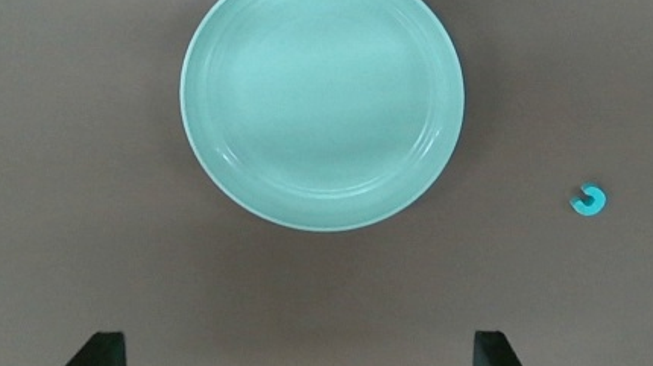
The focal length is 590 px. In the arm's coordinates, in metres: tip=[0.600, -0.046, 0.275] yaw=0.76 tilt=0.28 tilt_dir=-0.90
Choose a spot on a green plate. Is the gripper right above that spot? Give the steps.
Green plate: at (322, 84)
Where the gripper would land: (333, 70)
Offset right in the picture ≈ -0.008 m
Offset up in the picture ≈ -0.010 m
Picture right, in the arm's axes = (cos(yaw), sin(yaw)) = (cos(0.76), sin(0.76)) = (0.725, 0.689)
Picture up, in the arm's axes = (-sin(yaw), cos(yaw)) = (-0.689, 0.725)
Move = offset right × picture right + offset up × picture up = -0.008 × (0.725, 0.689) + (-0.010) × (-0.689, 0.725) = (0.001, -0.013) m
Target = tip + move = (0.600, -0.046) + (0.001, -0.013) = (0.601, -0.059) m
Distance to move = √(0.001² + (-0.013)²) = 0.013 m
Lined up (within 0.02 m)? 0.013 < 0.02, so yes
